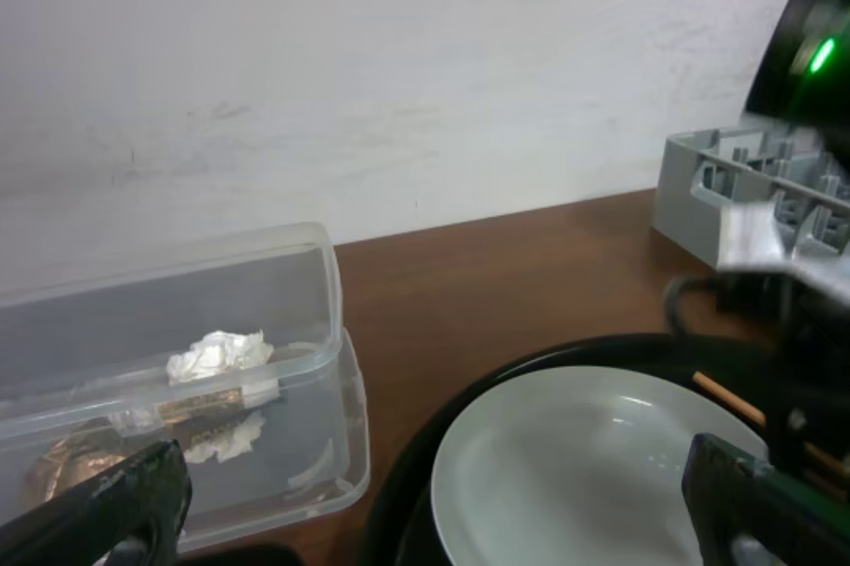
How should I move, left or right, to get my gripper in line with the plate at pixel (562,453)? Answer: For the plate, it's right.
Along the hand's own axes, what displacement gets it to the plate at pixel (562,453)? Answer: Shift 2.9 inches right, 6.2 inches down and 6.4 inches forward.
